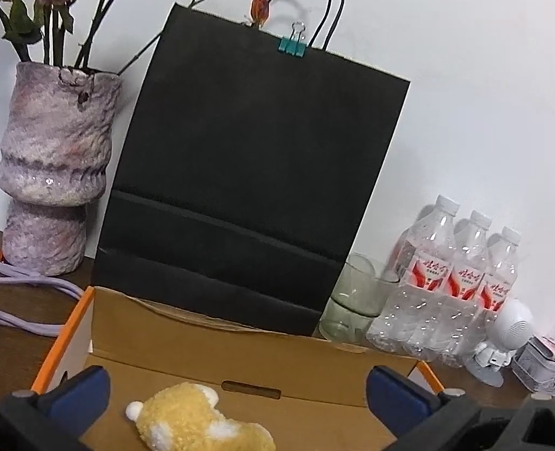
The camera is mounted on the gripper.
> distance the spot at column 263, row 17 and the spot at column 28, row 322
[centimeters] Roughly is fine. Digits only.
38
> depth of the spot at column 485, row 344
[centimeters] Roughly is fine. Digits only.
56
> Depth reading at the spot at column 318, row 310 in centimeters? Roughly is fine. Digits only.
43
> In this image, is the spot at column 28, row 322 over 68 cm away from the camera?
No
> Looking at this photo, is the spot at column 84, row 248 farther from the camera than the spot at column 263, row 17?
Yes
